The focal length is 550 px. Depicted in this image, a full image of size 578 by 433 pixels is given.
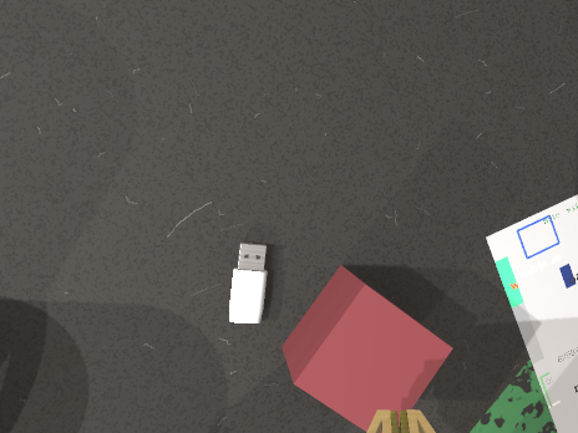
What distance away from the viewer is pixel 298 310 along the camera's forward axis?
0.269m

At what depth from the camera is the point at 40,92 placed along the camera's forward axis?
250 millimetres

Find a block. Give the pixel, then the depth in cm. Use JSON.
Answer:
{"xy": [361, 351], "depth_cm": 22.4}

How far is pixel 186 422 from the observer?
0.878 ft

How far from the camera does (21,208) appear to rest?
253 millimetres

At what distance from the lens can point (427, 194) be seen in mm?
272

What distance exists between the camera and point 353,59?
0.862 feet

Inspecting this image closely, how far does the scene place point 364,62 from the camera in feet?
0.865

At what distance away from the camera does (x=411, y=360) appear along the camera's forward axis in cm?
22.7

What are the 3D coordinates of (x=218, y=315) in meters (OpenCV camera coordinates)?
(-0.032, 0.047, 0.265)

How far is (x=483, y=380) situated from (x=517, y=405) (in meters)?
0.026

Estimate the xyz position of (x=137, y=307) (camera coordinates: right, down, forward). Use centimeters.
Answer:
(-6.8, 4.1, 26.1)

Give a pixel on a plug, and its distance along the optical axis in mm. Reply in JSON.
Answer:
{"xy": [248, 285], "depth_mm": 258}
